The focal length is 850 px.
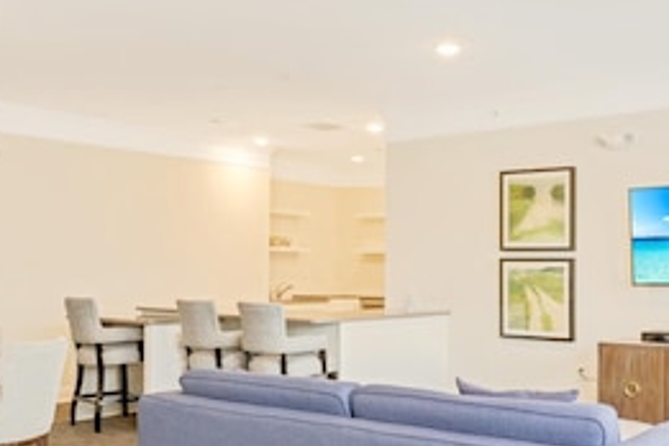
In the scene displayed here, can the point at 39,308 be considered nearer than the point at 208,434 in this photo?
No

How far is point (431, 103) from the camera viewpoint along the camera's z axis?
698cm

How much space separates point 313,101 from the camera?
6.87 metres

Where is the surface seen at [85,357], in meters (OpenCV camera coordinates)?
(-1.88, 1.04, 6.69)

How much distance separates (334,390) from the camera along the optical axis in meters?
3.04

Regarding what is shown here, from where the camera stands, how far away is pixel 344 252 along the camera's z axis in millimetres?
11130

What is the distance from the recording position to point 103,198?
7.93 meters

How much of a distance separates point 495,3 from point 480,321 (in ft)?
10.3

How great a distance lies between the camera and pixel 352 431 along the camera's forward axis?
280 centimetres

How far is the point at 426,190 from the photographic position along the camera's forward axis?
7.25 metres

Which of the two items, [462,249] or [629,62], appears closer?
[629,62]

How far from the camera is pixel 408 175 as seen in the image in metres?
7.37

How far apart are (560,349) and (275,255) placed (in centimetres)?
448

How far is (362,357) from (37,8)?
3198 mm

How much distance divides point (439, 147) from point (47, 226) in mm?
3398

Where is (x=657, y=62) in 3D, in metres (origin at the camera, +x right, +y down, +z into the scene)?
(2.15, -1.06, 5.54)

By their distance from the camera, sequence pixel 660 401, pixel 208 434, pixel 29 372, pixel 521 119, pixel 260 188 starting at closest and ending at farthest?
pixel 208 434 → pixel 29 372 → pixel 660 401 → pixel 521 119 → pixel 260 188

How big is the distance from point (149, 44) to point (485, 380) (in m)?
3.62

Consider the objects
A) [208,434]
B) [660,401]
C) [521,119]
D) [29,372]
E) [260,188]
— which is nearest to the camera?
[208,434]

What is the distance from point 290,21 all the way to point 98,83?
219cm

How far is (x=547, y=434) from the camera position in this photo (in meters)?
2.46

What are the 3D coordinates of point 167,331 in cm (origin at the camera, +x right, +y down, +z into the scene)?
(-125, 84, 661)

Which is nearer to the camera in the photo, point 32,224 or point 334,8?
point 334,8
